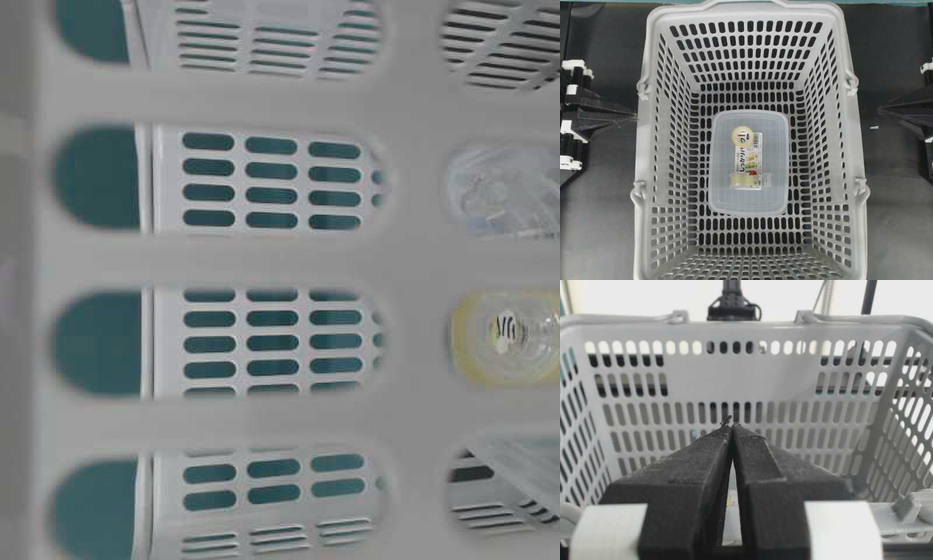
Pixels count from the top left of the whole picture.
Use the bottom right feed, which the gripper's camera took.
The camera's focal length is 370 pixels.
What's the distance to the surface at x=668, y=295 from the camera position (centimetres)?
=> 101.4
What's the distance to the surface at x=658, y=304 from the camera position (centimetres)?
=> 103.0
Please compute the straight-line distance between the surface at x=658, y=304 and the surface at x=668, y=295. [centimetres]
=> 3.9
